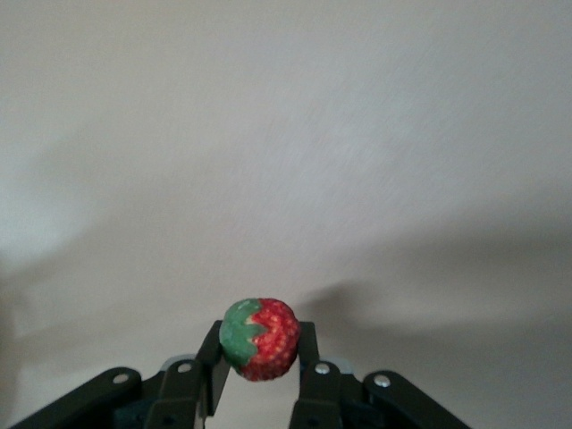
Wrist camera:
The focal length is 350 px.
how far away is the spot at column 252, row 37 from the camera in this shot 0.203 m.
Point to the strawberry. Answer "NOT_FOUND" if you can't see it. column 260, row 339
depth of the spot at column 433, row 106 0.170 m.
